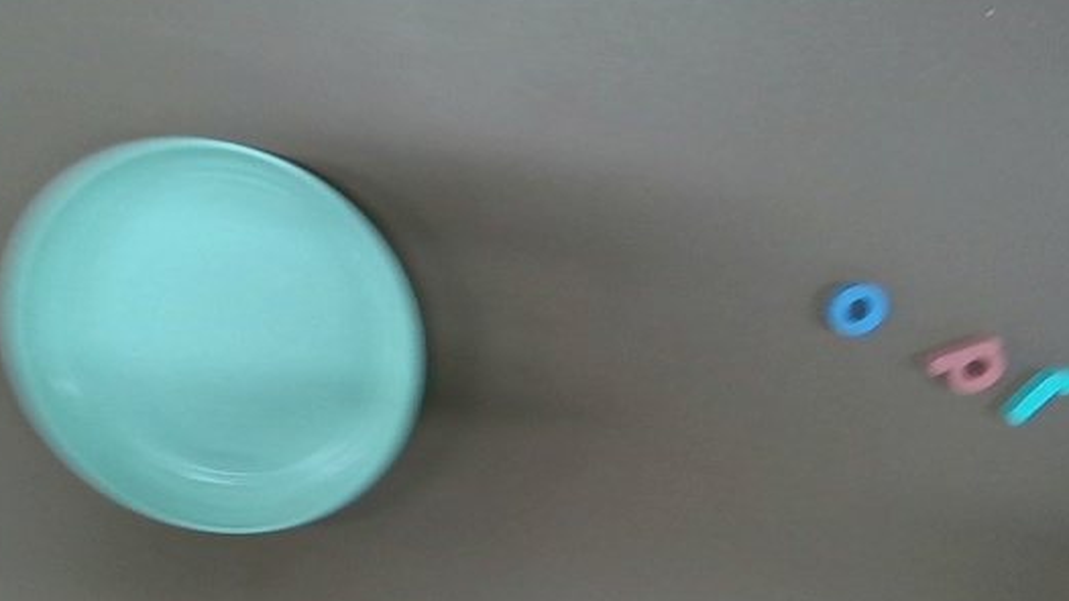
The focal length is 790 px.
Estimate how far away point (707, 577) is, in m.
0.43
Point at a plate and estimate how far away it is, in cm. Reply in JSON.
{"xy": [210, 322], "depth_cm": 39.0}
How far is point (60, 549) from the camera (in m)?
0.45
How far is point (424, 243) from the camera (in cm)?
37.5
